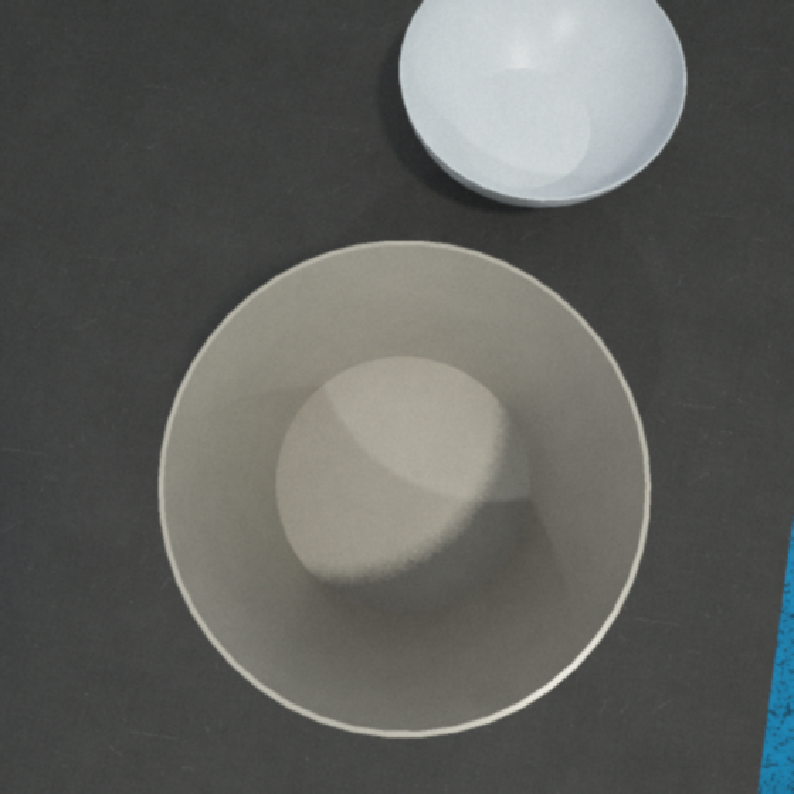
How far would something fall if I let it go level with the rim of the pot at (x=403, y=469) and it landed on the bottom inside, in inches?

5.6 inches.

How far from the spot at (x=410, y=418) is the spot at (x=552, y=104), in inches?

10.7 inches.

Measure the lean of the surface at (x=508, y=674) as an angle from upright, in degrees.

7°.

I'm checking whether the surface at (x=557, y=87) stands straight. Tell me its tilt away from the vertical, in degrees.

89°.

